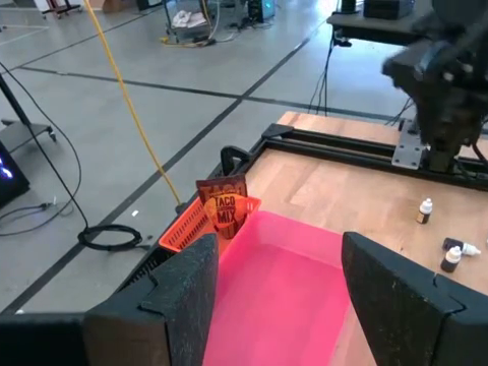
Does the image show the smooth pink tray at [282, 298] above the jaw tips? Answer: No.
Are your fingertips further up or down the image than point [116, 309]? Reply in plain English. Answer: In the image, the fingertips appear further up.
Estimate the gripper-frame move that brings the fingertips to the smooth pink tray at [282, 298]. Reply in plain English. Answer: Approximately 0.039 m right, 0.264 m down and 0.302 m forward.
